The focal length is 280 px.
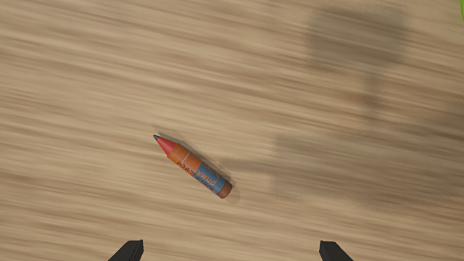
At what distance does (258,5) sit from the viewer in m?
0.23

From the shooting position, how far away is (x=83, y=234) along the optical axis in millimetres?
274

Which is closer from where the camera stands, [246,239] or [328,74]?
[328,74]

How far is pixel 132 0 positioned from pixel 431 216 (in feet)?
1.13

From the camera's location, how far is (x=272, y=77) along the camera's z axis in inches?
9.46

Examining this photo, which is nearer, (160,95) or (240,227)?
(160,95)

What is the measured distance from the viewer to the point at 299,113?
24.9cm

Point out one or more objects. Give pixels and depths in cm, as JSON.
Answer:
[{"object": "marker", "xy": [195, 166], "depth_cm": 24.2}]

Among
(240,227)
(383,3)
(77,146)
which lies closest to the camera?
(383,3)

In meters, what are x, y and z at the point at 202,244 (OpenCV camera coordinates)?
(-0.031, 0.116, 0.280)

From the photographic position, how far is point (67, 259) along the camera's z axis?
0.28 meters

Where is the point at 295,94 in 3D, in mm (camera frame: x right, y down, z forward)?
(57, -32, 244)

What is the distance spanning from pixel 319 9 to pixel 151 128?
0.18 meters

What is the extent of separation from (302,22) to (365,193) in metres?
0.17

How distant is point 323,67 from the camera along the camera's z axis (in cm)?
23.9

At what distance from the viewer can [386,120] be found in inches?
9.92

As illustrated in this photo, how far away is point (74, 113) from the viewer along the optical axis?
0.24m

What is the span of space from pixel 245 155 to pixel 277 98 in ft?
0.20
